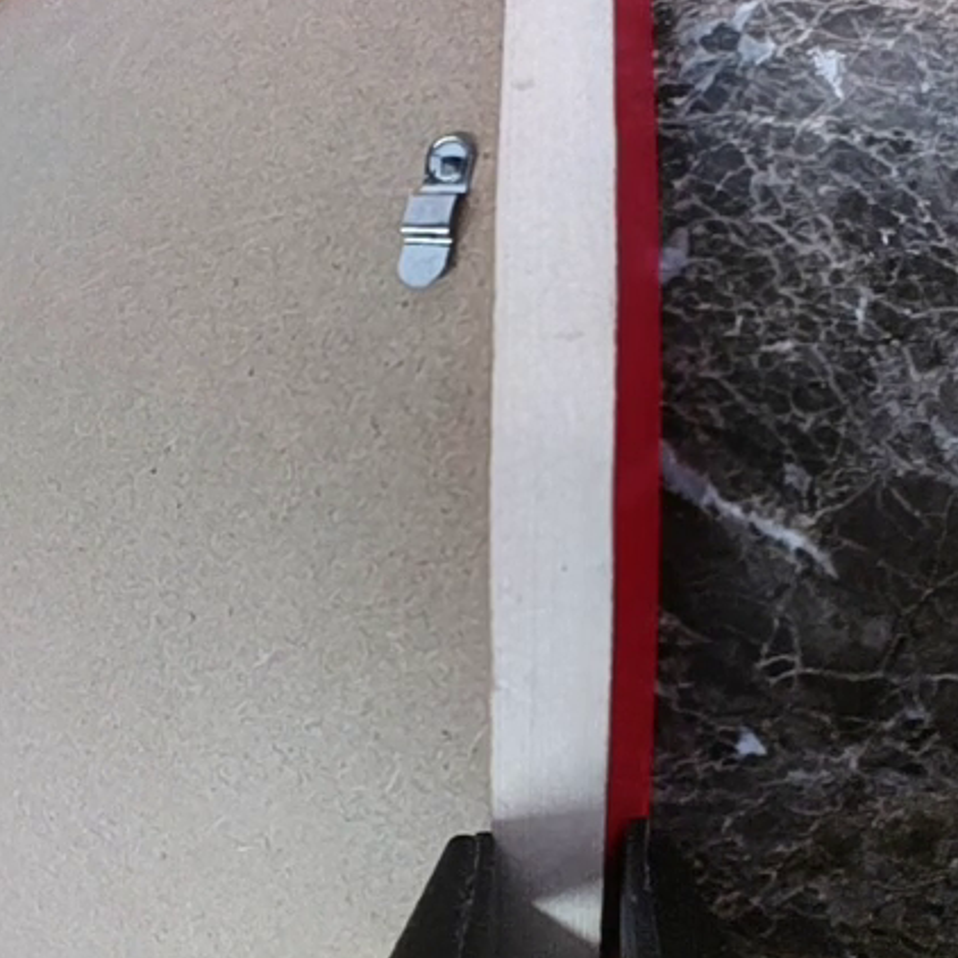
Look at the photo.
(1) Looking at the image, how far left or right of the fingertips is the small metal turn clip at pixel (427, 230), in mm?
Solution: 20 millimeters to the left
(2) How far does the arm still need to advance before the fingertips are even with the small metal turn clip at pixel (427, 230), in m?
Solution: 0.055 meters
